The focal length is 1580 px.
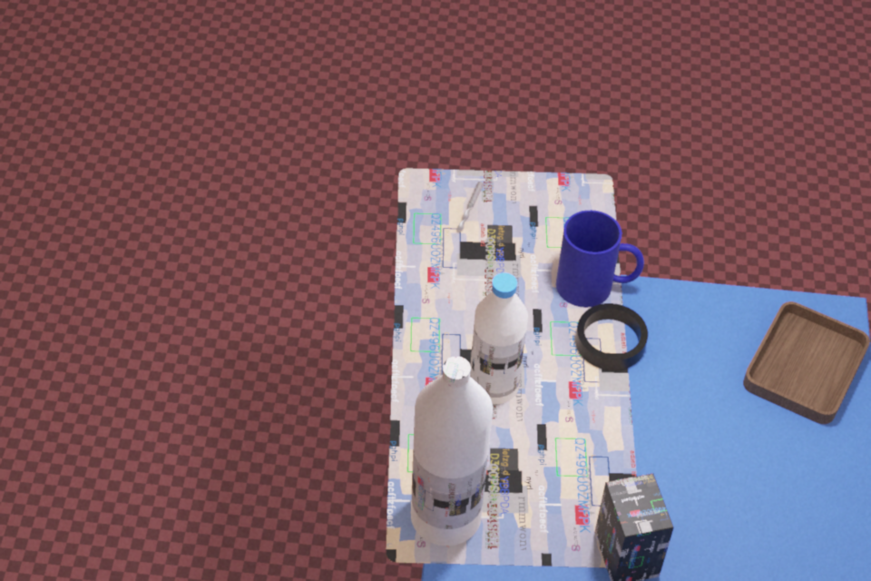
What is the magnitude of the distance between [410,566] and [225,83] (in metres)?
1.368

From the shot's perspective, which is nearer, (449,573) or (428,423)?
(428,423)

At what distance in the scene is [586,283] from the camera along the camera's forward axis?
2129 millimetres

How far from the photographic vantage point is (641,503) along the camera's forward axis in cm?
183.9

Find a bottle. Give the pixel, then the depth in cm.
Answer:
[499,340], 195.6 cm

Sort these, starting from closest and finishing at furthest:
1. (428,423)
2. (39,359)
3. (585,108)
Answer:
(428,423)
(39,359)
(585,108)

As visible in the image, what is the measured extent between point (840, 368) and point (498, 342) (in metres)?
0.492

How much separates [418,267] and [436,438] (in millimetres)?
494

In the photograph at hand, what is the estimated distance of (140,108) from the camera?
370.5cm

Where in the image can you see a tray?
[806, 362]

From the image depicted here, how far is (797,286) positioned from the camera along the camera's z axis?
343.1 cm

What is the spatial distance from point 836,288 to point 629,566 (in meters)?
1.719

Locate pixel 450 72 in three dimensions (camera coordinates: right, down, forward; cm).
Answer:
(3.6, -52.8, 381.5)

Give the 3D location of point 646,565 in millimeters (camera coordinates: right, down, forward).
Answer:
(251, 327, 1879)

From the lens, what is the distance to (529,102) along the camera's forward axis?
3.760 metres

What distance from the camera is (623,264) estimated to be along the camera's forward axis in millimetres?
3453

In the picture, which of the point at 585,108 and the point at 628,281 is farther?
the point at 585,108

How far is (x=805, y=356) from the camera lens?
2126 mm

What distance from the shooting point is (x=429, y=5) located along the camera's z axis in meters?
3.963
